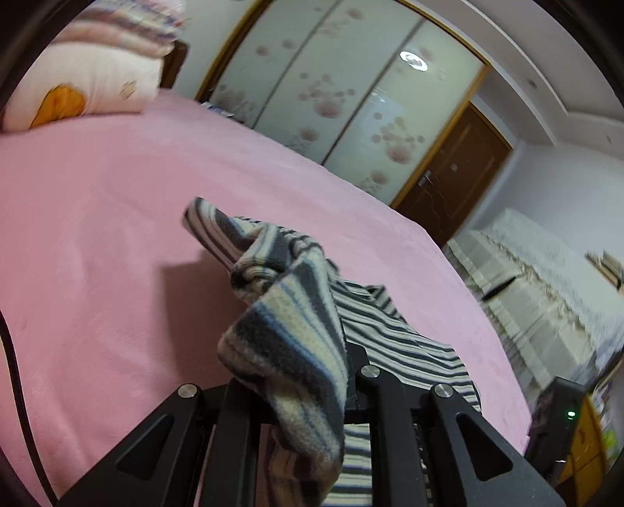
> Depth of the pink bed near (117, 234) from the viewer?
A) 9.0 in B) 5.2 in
A)
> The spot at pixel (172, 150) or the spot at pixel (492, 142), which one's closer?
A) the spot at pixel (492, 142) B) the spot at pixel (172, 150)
B)
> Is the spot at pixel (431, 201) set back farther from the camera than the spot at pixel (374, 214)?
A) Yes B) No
A)
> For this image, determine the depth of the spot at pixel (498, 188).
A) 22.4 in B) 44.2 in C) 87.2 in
C)
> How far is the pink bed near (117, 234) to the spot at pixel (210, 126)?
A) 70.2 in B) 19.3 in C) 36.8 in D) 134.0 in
C)
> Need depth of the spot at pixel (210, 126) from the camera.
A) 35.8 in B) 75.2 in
A)
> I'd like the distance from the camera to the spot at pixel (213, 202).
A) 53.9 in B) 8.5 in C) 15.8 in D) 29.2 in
C)
